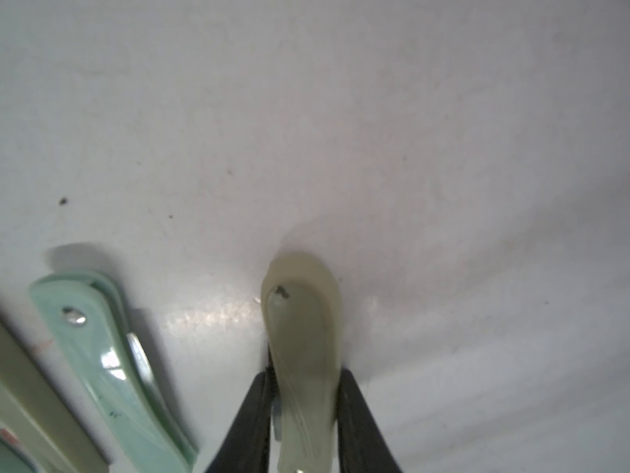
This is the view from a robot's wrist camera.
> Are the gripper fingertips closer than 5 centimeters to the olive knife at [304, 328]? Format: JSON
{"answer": true}
